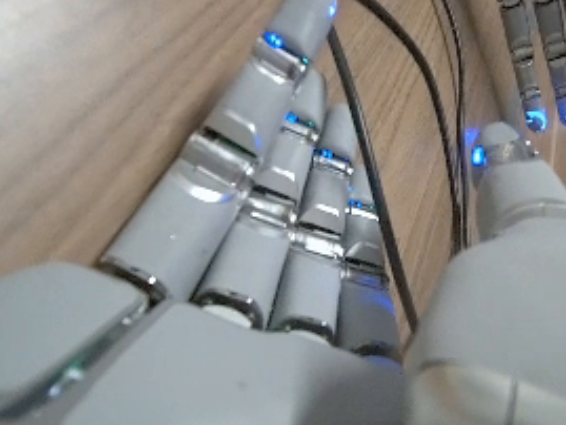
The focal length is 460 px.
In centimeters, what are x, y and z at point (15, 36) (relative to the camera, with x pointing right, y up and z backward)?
(-5.9, 3.8, -12.6)

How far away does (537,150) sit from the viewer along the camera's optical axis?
1.383 ft

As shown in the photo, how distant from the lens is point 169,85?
0.497 feet

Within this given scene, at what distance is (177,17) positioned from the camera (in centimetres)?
15.8

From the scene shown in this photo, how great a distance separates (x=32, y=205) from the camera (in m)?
0.122

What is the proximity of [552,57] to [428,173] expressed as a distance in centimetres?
16.8

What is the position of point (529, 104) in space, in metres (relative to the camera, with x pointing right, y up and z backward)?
(0.190, 0.078, -0.329)

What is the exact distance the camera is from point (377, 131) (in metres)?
0.225

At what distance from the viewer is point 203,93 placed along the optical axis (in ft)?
0.522

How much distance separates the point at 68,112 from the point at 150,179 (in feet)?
0.079

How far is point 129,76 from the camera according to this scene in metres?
0.144

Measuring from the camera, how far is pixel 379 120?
0.228 m

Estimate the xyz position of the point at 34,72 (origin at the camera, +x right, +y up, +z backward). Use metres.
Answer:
(-0.056, 0.031, -0.128)

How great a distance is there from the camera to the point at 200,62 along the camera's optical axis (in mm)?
161

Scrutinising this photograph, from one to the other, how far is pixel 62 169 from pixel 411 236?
0.156 meters

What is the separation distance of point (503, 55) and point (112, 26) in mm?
362
